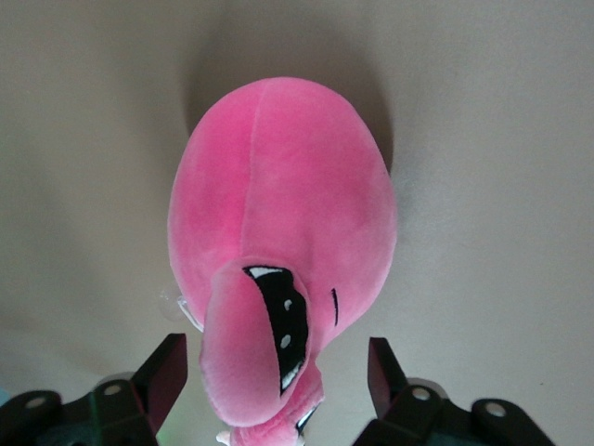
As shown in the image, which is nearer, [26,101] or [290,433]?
[290,433]

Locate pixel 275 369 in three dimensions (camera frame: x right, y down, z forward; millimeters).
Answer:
(-9, 52, 130)

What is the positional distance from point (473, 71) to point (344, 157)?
0.336 ft

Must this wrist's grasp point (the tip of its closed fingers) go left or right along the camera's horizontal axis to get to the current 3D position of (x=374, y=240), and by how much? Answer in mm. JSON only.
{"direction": "right", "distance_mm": 49}

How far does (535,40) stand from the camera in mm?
192

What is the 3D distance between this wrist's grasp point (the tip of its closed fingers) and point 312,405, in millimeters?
31

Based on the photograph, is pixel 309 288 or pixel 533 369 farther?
pixel 533 369

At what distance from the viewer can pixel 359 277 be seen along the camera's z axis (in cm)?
18.3

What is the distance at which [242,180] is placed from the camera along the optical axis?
0.531 feet

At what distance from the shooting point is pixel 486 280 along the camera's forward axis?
0.973 ft

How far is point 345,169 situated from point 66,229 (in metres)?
0.344

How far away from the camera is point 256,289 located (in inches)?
5.25

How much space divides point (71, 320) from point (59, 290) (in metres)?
0.067

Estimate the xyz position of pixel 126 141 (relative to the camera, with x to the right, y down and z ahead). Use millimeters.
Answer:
(-142, -70, 294)

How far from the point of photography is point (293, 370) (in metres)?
0.139

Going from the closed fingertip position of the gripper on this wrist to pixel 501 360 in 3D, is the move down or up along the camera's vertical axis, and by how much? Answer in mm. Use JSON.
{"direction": "down", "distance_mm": 69}

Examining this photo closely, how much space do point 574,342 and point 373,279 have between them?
0.816ft

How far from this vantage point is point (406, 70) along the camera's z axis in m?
0.215

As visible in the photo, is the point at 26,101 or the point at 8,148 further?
the point at 8,148

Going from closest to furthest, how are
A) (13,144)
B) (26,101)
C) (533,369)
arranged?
(26,101) < (13,144) < (533,369)

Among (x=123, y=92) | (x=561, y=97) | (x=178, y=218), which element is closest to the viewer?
(x=178, y=218)

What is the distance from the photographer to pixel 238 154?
16.7 cm

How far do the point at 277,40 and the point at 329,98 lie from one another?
63mm

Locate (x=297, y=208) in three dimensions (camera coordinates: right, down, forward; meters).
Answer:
(-0.001, -0.008, 0.157)

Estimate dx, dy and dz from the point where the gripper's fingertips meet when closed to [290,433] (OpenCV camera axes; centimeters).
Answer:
(0.6, 3.4, 0.3)

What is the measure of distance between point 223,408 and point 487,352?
31.4 centimetres

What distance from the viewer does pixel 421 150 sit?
243mm
